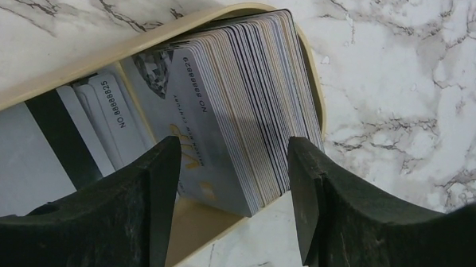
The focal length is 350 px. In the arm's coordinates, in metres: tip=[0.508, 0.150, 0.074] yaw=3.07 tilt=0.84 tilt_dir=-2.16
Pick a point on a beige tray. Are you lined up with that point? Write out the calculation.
Beige tray: pixel (202, 222)
Where the gripper would land if it went straight down: (235, 142)
Error right in the image ≈ -0.005 m
Error up in the image ≈ -0.050 m
Image right, in the arm's axes = (cos(yaw), sin(yaw)) = (cos(3.07), sin(3.07)) = (-0.997, 0.072)
Image up, in the arm's axes = (-sin(yaw), cos(yaw)) = (-0.072, -0.997)
Move = error right × image right + error up × image up = -0.005 × (-0.997, 0.072) + (-0.050) × (-0.072, -0.997) = (0.009, 0.049) m
Target = tip + move = (0.508, 0.150) + (0.009, 0.049) = (0.517, 0.199) m
Distance to move = √(0.009² + 0.049²) = 0.050 m
Lined up (within 0.02 m)? 0.050 ≥ 0.02, so no
